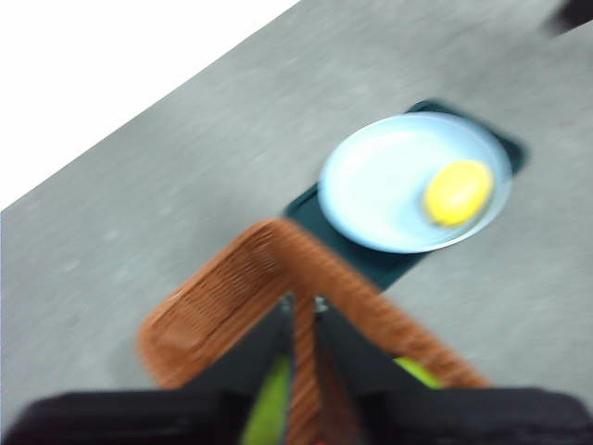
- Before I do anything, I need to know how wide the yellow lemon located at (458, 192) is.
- The real width of the yellow lemon located at (458, 192) is roughly 3.1 inches.
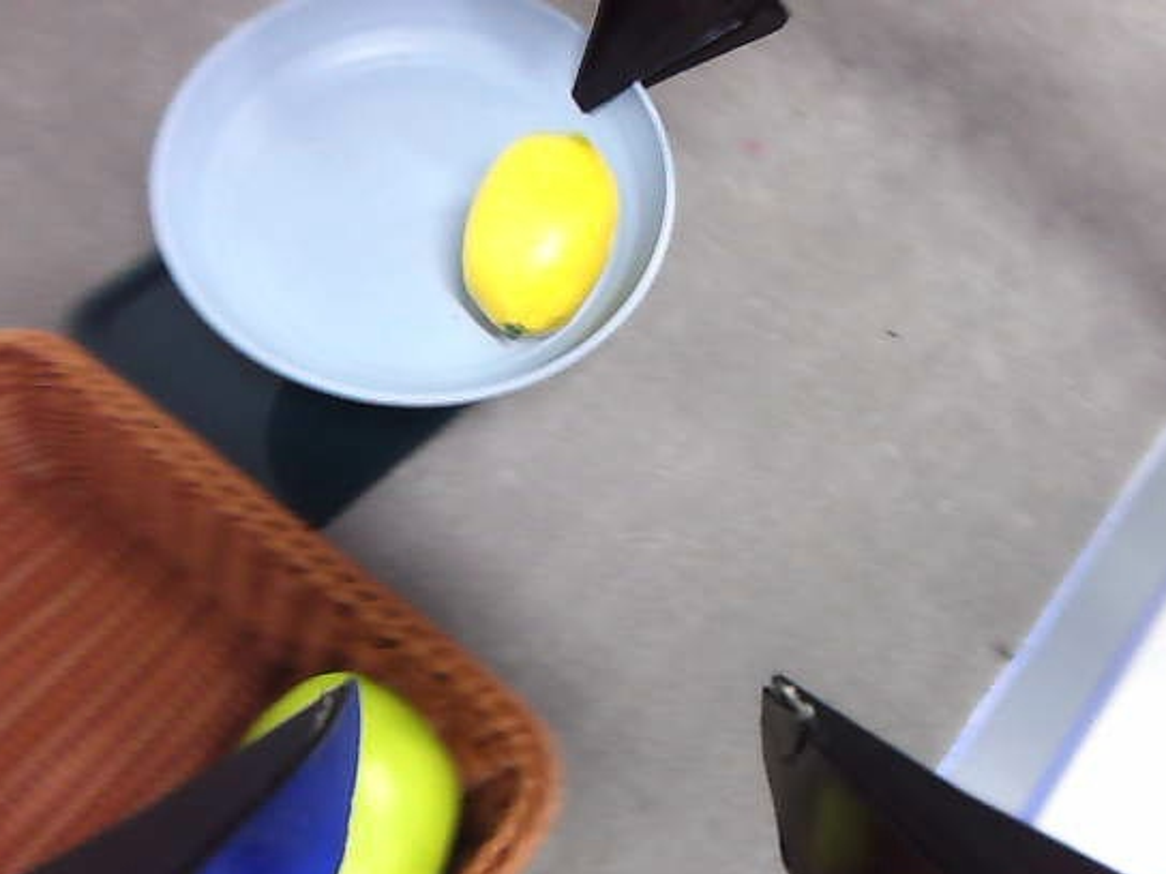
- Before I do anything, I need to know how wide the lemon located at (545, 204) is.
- The real width of the lemon located at (545, 204) is roughly 2.5 inches.
